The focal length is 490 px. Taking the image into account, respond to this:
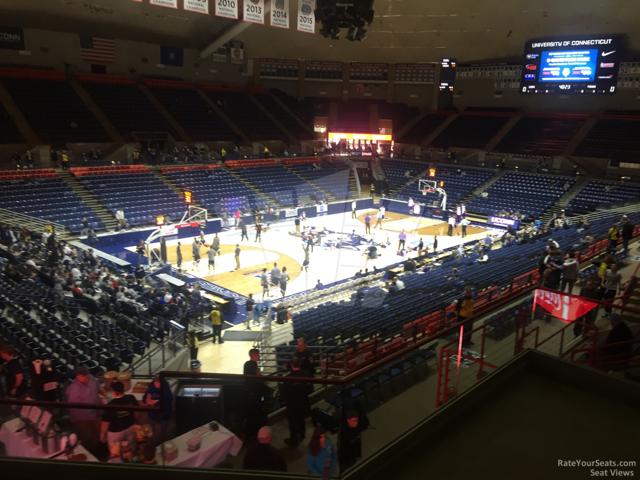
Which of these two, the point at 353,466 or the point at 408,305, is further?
the point at 408,305

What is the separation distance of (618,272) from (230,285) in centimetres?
1302

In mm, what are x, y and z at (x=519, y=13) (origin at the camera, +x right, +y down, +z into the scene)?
(12548, -14264, 30859)

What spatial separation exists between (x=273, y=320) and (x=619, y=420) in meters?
10.6

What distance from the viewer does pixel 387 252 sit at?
24219mm

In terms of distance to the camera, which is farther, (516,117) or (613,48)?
(516,117)

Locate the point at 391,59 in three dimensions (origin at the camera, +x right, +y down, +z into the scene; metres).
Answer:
(6.13, -15.37, 41.75)

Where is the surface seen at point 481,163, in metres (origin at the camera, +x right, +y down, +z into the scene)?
(12.42, -5.91, 37.75)

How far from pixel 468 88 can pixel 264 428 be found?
1763 inches

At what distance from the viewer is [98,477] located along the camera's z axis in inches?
163

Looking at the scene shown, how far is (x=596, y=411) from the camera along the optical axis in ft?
17.0

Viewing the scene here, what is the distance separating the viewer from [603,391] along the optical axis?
17.7ft

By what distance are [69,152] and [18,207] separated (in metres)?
7.78

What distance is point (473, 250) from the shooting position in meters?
21.5

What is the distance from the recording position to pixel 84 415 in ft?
16.2

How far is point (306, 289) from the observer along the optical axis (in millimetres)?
18922

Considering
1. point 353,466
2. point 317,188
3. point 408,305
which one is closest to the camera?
point 353,466

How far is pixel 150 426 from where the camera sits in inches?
178

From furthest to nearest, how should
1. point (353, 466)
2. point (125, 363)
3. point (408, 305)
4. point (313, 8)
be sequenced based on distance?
1. point (313, 8)
2. point (408, 305)
3. point (125, 363)
4. point (353, 466)

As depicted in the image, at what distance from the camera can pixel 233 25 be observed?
3416 cm

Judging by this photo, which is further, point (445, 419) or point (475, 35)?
point (475, 35)

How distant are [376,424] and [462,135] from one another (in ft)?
128

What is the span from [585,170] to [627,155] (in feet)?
8.59
